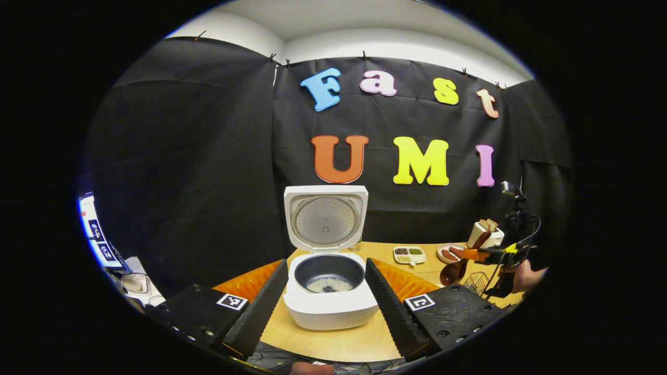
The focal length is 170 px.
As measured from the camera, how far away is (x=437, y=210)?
77.4 cm

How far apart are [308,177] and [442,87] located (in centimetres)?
103.7

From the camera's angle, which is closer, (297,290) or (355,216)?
(297,290)

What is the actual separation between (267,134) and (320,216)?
66.0cm

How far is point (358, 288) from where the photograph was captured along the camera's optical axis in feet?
1.02

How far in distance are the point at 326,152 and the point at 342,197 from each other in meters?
0.51

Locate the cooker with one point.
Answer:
(331, 291)

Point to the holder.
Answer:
[474, 283]

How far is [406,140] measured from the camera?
0.77 m

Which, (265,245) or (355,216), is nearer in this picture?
(355,216)

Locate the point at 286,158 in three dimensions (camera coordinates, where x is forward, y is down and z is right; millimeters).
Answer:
(887, -188, -250)

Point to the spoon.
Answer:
[451, 271]

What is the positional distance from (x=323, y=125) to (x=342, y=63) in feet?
1.69

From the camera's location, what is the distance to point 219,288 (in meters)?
0.07

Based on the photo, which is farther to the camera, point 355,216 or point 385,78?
point 385,78

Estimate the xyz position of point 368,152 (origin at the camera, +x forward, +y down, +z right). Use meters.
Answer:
(0.823, -0.211, 0.193)

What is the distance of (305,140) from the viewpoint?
0.87 meters

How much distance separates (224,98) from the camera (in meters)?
0.56

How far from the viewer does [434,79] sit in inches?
25.61

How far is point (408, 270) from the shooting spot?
0.52 meters
